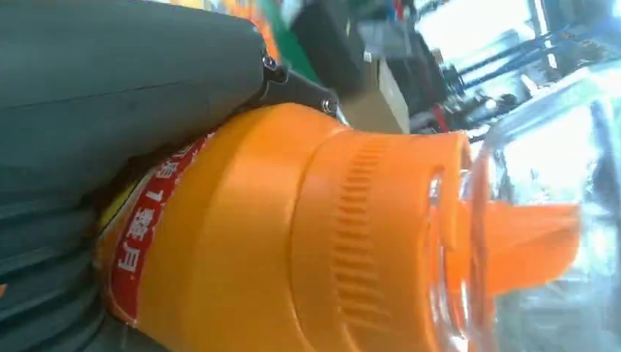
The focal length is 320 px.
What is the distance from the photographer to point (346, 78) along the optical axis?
79.4 cm

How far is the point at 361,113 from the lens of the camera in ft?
2.704

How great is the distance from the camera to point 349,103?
82.2cm

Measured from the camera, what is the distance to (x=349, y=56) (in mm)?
771

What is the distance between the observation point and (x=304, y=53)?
0.791 meters
